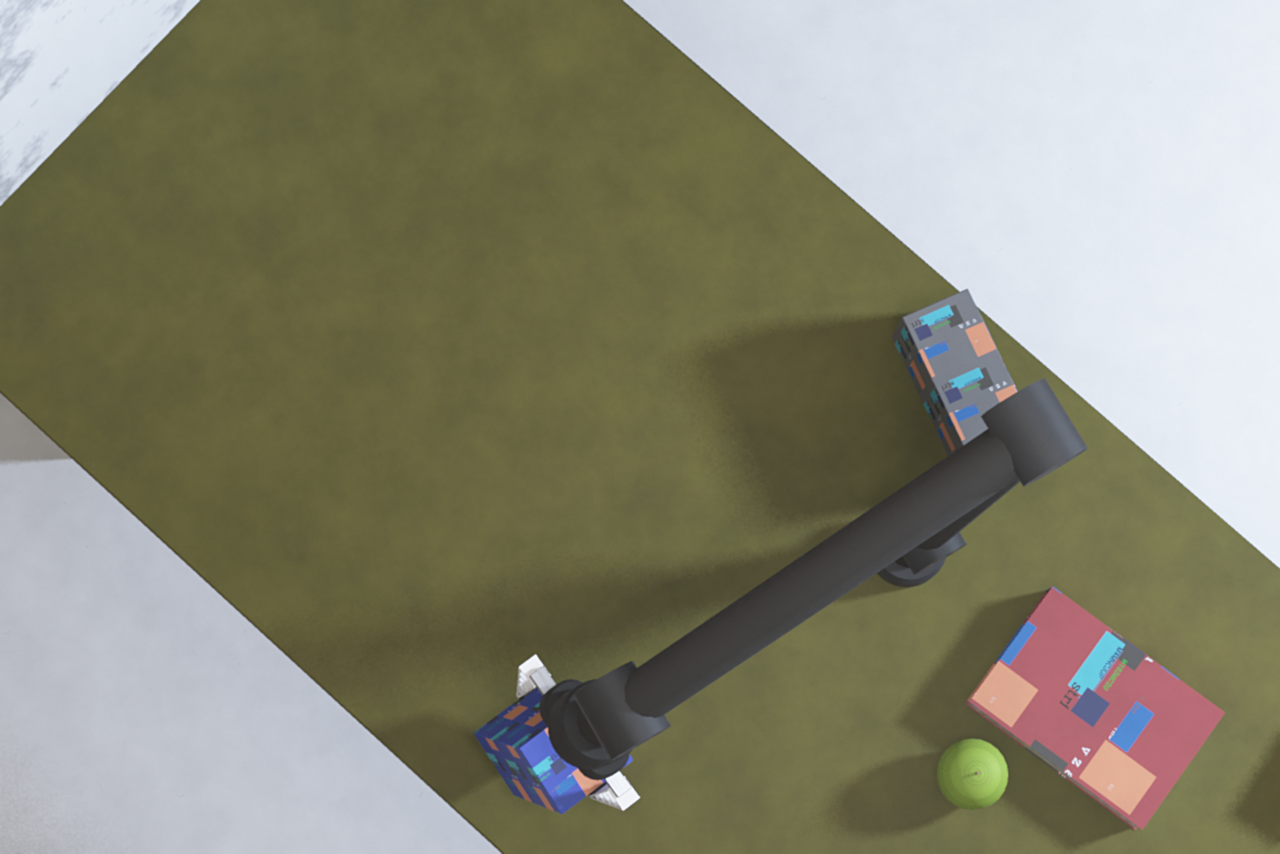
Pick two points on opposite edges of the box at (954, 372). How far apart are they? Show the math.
Real size: about 8.3 cm
Endpoints: (917, 390), (997, 352)
Size in pixels = sqrt((997 - 917)^2 + (390 - 352)^2) = 89 px
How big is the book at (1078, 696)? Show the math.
Real size: about 18.9 cm
Endpoints: (1007, 644), (1182, 772)
Size in pixels = sqrt((1182 - 1007)^2 + (772 - 644)^2) = 217 px
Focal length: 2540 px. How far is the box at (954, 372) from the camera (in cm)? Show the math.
Distance = focal length * real size / size in pixels = 2540 * 8.3 / 89 = 236.9 cm
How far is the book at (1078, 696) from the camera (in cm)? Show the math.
Distance = focal length * real size / size in pixels = 2540 * 18.9 / 217 = 221.2 cm
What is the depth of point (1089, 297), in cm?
322.9
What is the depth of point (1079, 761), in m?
2.240
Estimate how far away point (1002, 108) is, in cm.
326.9
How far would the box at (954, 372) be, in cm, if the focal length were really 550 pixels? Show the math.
Distance = focal length * real size / size in pixels = 550 * 8.3 / 89 = 51.3 cm
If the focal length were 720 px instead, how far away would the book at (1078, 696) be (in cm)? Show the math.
Distance = focal length * real size / size in pixels = 720 * 18.9 / 217 = 62.7 cm
